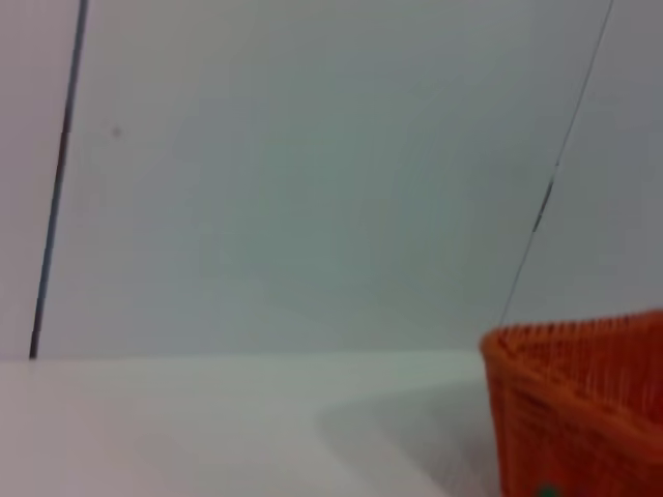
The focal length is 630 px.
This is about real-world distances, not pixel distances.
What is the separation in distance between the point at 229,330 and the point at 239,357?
0.032m

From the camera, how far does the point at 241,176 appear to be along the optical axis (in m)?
0.389

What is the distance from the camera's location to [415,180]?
46.8cm

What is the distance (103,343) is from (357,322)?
0.195 metres

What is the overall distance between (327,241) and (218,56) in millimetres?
151

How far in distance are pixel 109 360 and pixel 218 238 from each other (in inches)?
4.12

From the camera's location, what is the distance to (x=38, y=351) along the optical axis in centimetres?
36.9

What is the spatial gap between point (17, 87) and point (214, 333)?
194mm

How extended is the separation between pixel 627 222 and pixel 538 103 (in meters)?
0.189

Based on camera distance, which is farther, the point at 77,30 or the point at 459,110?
the point at 459,110

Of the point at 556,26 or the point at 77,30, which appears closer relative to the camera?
the point at 77,30

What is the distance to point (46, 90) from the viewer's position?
31.5 cm

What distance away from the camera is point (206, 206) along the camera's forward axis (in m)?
0.383

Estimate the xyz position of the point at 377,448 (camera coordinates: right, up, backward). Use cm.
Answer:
(3.4, -12.6, -40.2)

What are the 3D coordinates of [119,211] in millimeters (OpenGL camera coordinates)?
(-115, 22, -356)

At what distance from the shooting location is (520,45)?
46.8cm

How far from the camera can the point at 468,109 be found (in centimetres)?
46.7

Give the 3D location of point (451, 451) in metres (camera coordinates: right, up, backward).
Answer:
(0.085, -0.134, -0.424)

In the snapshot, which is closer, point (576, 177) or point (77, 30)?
point (77, 30)

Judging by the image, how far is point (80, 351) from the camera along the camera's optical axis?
1.254ft

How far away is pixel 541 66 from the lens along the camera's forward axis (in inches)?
19.20
